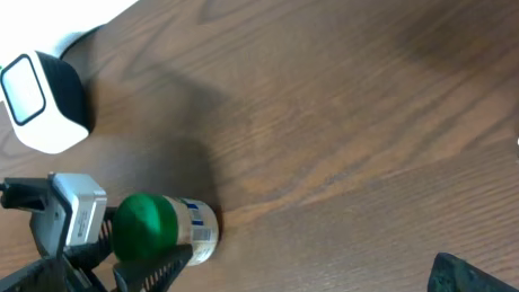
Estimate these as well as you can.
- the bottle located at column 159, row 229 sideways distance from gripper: Left 6.6 cm
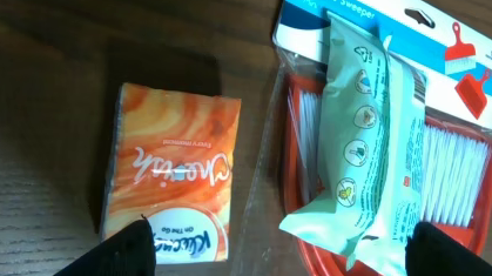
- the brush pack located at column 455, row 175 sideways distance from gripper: Right 11.7 cm
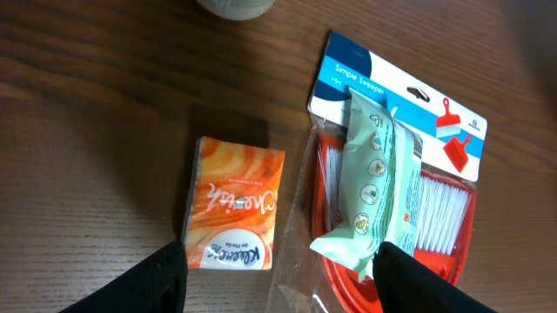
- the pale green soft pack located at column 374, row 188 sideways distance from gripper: Right 6.0 cm
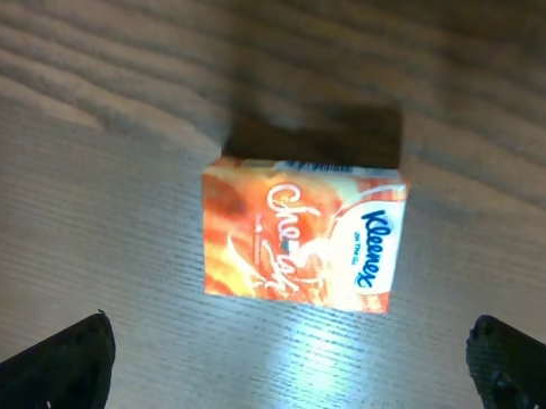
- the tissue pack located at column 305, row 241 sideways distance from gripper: Right 0.6 cm
